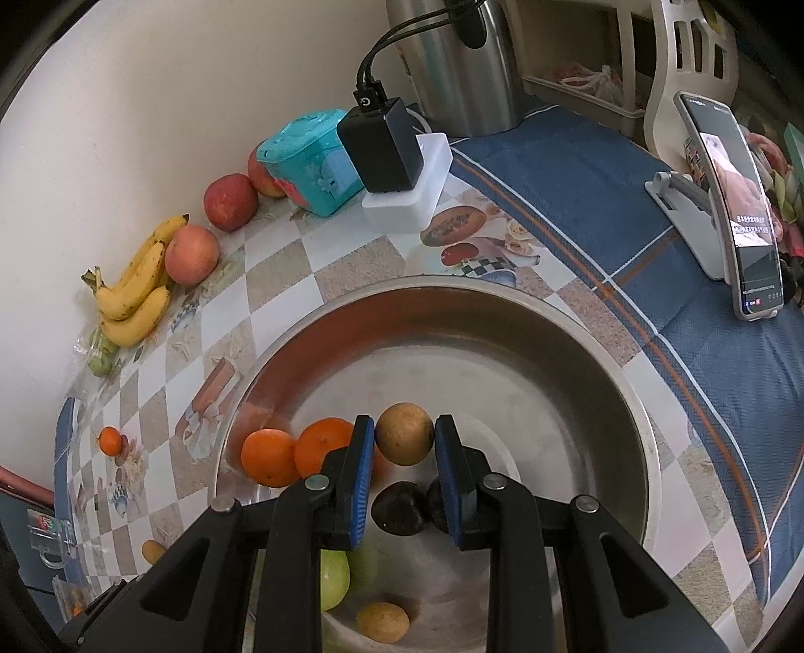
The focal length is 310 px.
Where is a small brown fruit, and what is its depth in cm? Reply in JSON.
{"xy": [405, 441], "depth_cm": 12.1}
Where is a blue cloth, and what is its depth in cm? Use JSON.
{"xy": [603, 201], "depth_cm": 18.9}
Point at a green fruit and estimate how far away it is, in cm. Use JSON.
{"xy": [334, 580], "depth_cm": 11.3}
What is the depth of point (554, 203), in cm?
20.2
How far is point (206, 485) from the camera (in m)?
0.19
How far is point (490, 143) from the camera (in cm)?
26.1
